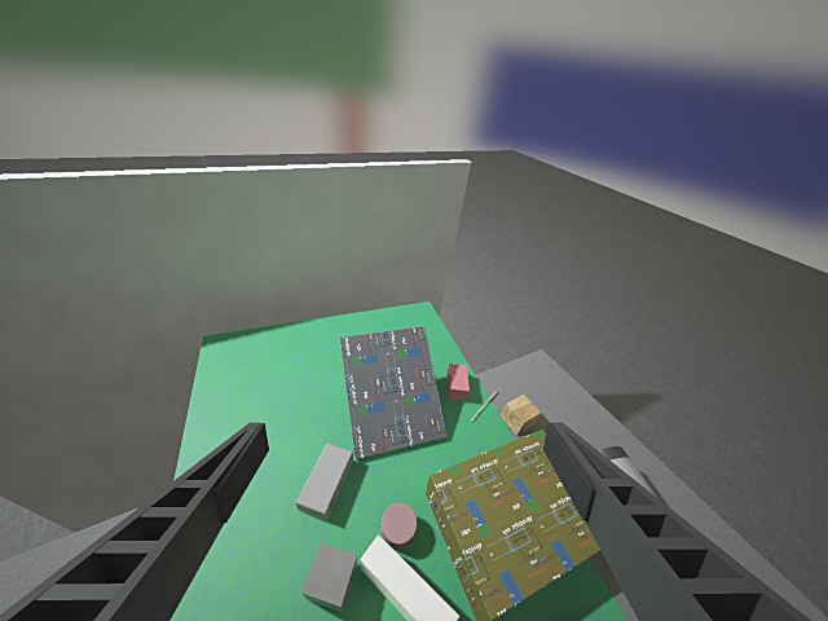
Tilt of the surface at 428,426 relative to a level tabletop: 32 deg
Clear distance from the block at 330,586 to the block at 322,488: 3.0 cm
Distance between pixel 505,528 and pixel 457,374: 22.5 cm
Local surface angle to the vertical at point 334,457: 90 deg
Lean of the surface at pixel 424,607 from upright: 90 deg
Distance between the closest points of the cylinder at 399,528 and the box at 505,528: 2.7 cm
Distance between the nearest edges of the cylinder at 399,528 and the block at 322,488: 6.2 cm
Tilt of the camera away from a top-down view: 50 deg
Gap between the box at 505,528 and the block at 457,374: 10.1 cm
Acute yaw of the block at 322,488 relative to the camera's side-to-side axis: 74 deg
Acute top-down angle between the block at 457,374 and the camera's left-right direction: 87 deg
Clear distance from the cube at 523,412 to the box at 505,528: 2.2 cm
